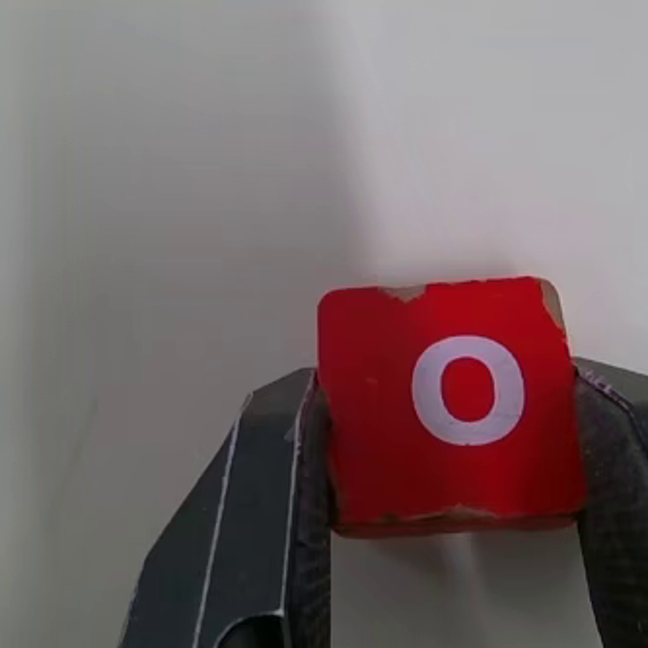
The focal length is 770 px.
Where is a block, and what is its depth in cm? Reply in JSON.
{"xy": [450, 399], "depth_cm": 9.5}
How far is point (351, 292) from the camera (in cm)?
10.2
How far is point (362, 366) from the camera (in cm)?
9.7
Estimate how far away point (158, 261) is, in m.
0.119
